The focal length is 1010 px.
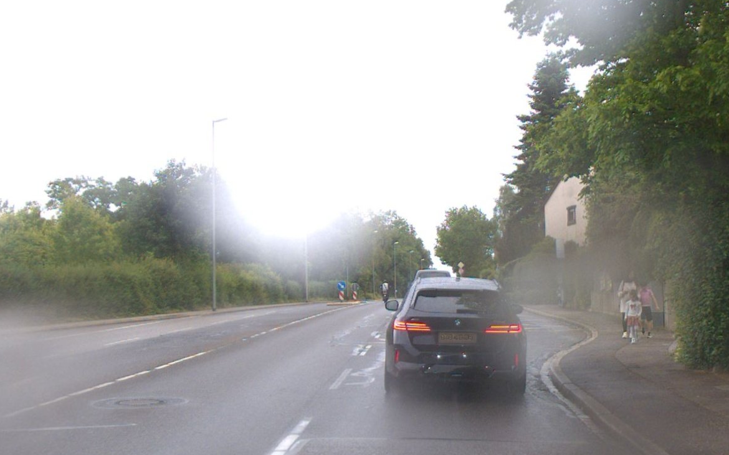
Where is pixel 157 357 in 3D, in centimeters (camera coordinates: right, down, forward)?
(-412, 249, 2050)

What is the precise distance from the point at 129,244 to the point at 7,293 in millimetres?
19406

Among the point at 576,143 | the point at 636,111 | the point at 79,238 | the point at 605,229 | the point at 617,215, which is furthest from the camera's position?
the point at 79,238

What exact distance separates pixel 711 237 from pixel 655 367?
237cm

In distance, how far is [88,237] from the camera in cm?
4753

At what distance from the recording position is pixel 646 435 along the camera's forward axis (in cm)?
941

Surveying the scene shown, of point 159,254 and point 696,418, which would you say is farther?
point 159,254

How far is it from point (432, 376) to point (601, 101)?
6.09 metres

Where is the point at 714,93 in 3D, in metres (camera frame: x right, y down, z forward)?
(4.80, -1.76, 13.53)

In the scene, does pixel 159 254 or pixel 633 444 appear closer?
pixel 633 444

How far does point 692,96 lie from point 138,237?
45.1 metres

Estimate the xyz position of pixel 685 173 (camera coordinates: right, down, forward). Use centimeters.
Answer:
(488, -80, 1501)

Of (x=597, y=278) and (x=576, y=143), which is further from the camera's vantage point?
(x=597, y=278)

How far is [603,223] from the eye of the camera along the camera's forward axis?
32094mm

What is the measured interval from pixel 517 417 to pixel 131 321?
33.7 metres

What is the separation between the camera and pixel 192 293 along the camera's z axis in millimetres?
55420

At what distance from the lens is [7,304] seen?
125 ft

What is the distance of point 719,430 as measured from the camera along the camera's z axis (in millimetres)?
9263

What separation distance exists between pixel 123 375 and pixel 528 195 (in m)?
64.0

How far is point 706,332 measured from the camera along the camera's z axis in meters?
14.3

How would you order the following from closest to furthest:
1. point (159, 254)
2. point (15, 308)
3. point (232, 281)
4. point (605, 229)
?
point (605, 229), point (15, 308), point (159, 254), point (232, 281)

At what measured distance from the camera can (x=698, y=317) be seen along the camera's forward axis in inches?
569

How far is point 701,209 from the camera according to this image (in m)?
14.6
